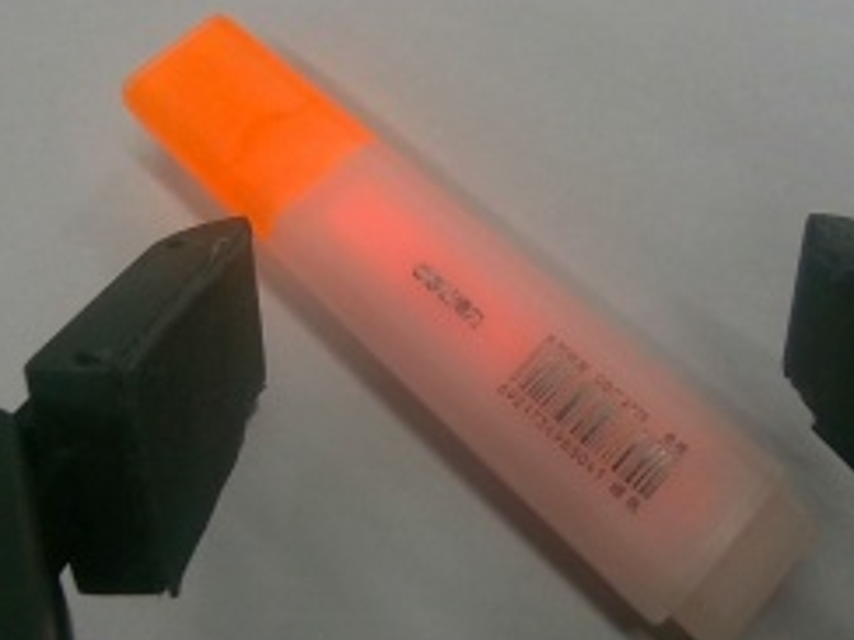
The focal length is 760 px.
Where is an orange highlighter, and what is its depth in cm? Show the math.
Pixel: (460, 330)
Opposite edges: (166, 50), (771, 591)
Span in pixels = √((771 − 166)² + (591 − 50)²) = 812 px
True span ≈ 12.0 cm
Depth = focal length × true span / span in pixels = 760 × 12.0 / 812 = 11.2 cm
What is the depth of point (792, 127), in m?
0.131
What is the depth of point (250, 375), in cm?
9.3
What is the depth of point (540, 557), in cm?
10.5
